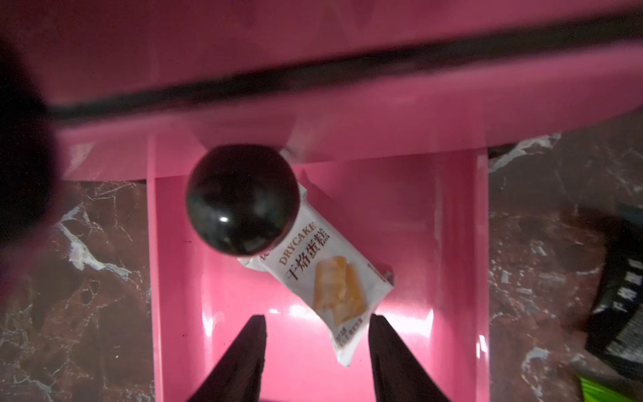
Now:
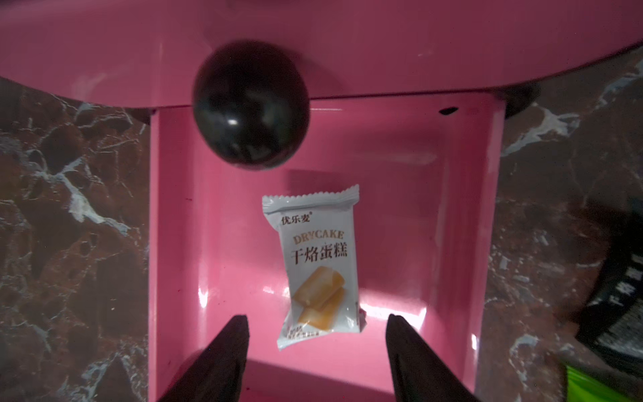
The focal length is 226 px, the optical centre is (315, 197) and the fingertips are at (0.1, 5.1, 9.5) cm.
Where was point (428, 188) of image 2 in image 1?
[422, 207]
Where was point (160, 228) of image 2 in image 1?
[161, 277]
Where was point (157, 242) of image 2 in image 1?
[158, 290]
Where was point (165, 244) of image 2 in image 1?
[167, 291]
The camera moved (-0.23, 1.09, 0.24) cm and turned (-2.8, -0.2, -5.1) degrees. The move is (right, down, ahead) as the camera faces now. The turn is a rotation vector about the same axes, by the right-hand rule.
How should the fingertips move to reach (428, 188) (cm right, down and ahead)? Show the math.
In image 1: (422, 207)
Lens distortion: small
With the camera's turn undone = (422, 207) rotated by (2.8, 0.2, 5.1) degrees = (422, 205)
Parallax in y = 205 - 188 = 17 px
Pixels from centre = 205 - 197 = 8 px
Depth = (focal length · move down - pixels from centre · move ahead) / parallax = (226 · 1.09 - 8 · 0.24) / 17 = (246.34 - 1.92) / 17 = 244.42 / 17 = 14.4 cm
Right of the camera = (x - centre x) · depth / focal length = (428 - 315) · 14.4 / 226 = 7.2 cm
Down from the camera = (y - centre y) · depth / focal length = (188 - 197) · 14.4 / 226 = -0.6 cm
Offset = (right, down, depth) - fingertips = (7.2, -0.6, 14.4) - (0.1, 5.1, 9.5) = (7.1, -5.7, 4.9) cm
Would the fingertips close on that exact spot? no
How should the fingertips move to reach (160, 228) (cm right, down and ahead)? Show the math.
In image 1: (161, 277)
Lens distortion: small, but non-square pixels can throw off triangulation
Depth ≈ 13.1 cm
Right of the camera = (x - centre x) · depth / focal length = (160 - 315) · 13.1 / 226 = -9.0 cm
Down from the camera = (y - centre y) · depth / focal length = (228 - 197) · 13.1 / 226 = 1.8 cm
Offset = (right, down, depth) - fingertips = (-9.0, 1.8, 13.1) - (0.1, 5.1, 9.5) = (-9.1, -3.3, 3.6) cm
Would the fingertips close on that exact spot? no
